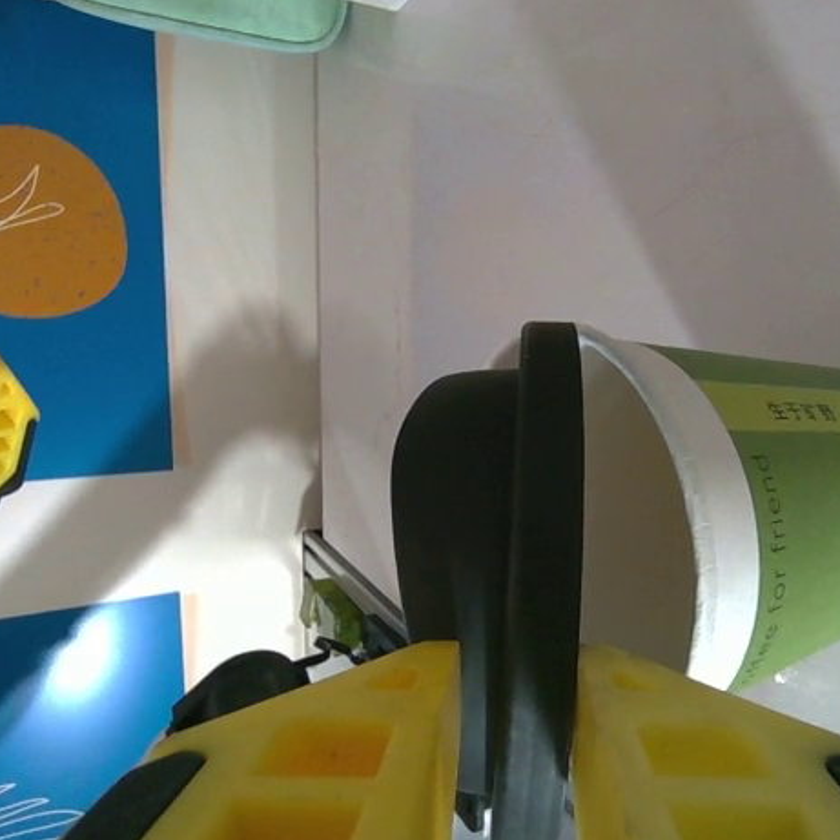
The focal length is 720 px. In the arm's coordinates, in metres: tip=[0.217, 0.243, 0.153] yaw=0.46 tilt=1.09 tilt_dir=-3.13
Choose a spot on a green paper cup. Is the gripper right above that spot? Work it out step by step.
Green paper cup: at (829, 512)
Spot straight below the gripper: (711, 629)
Gap right in the picture: about -0.004 m
Gap up in the picture: about 0.015 m
Picture right, in the arm's axes = (cos(yaw), sin(yaw)) = (cos(0.46), sin(0.46)) = (0.896, 0.444)
Picture up, in the arm's axes = (-sin(yaw), cos(yaw)) = (-0.444, 0.896)
Move = gap right * picture right + gap up * picture up = -0.004 * (0.896, 0.444) + 0.015 * (-0.444, 0.896) = (-0.010, 0.012) m
Goal = tip + move = (0.217, 0.243) + (-0.010, 0.012) = (0.207, 0.255) m
Length of the move = sqrt((-0.010)^2 + 0.012^2) = 0.016 m
Lined up (within 0.02 m)? 0.016 < 0.02, so yes
